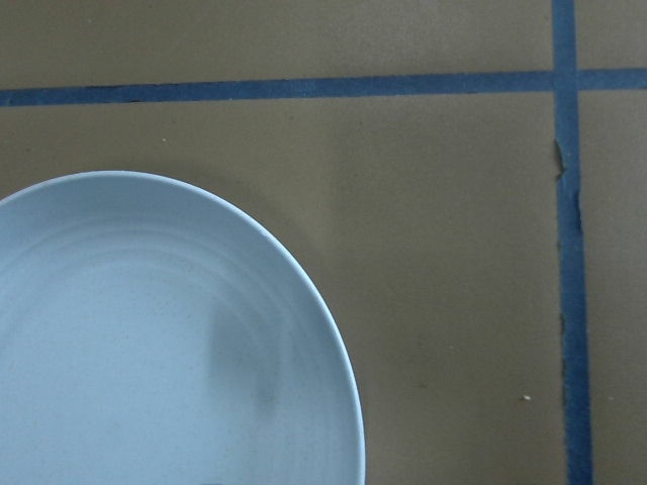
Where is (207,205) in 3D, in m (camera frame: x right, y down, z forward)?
(-0.052, -0.016, 0.206)

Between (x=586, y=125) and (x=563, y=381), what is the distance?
112mm

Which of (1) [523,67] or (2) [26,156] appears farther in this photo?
(2) [26,156]

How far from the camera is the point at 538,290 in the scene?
0.656 feet

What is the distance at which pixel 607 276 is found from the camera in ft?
0.65

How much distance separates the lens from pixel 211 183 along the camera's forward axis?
230 mm

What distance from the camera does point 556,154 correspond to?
207 mm

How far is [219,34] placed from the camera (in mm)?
242

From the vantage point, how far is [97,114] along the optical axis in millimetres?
245

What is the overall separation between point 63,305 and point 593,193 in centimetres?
24.7

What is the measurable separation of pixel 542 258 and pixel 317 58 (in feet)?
0.46

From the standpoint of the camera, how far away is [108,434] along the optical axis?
0.690 feet

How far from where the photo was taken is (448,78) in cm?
22.0

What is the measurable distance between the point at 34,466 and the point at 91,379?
0.05 metres

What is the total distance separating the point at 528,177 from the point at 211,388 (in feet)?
0.55

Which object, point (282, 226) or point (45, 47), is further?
point (45, 47)

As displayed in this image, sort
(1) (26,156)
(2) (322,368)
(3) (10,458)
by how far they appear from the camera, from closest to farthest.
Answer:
(2) (322,368) < (3) (10,458) < (1) (26,156)

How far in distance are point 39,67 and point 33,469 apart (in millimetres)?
206

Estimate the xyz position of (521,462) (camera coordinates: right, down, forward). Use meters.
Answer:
(0.080, 0.091, 0.191)

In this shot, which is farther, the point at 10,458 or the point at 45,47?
the point at 45,47

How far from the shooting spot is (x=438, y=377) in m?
0.20

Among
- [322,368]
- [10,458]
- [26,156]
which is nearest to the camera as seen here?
[322,368]

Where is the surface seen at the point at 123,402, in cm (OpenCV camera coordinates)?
(-9.1, 7.3, 21.2)
